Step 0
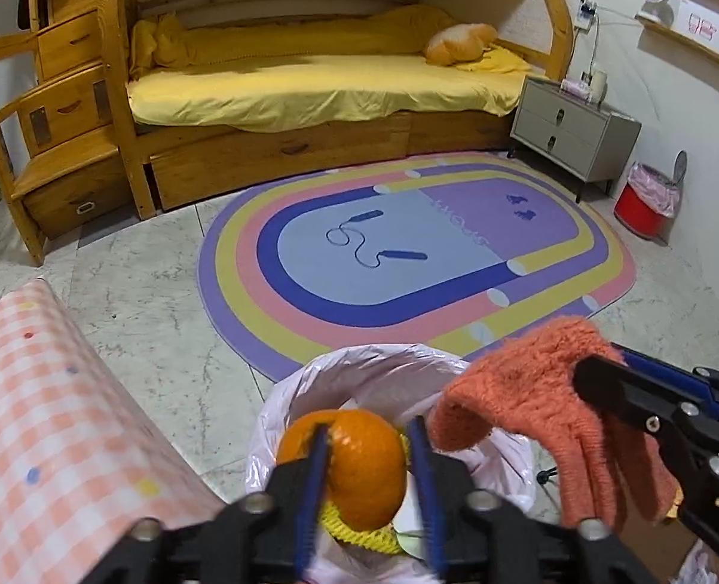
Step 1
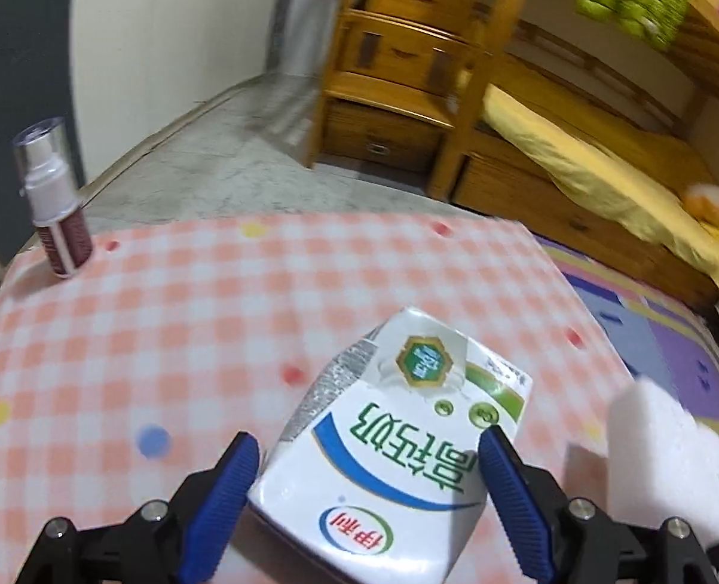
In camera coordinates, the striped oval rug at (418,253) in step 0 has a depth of 961 millimetres.
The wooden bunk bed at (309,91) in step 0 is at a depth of 1028 millimetres.
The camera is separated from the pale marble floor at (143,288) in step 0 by 826 millimetres.
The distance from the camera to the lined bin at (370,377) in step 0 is 411 millimetres.
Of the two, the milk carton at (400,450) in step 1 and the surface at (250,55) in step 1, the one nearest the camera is the milk carton at (400,450) in step 1.
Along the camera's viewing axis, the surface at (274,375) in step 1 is 161 millimetres out.
